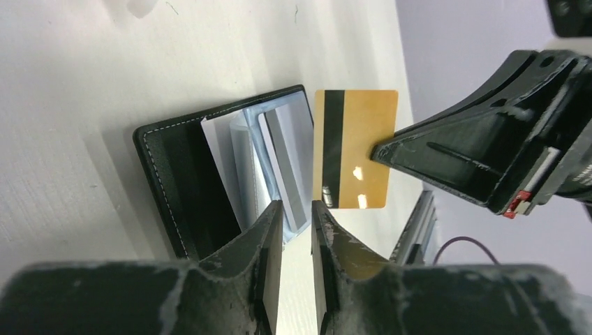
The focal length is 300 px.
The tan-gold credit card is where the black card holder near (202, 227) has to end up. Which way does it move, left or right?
Right.
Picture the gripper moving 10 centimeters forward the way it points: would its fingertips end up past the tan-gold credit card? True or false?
True.
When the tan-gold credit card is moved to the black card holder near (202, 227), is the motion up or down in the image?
Down.
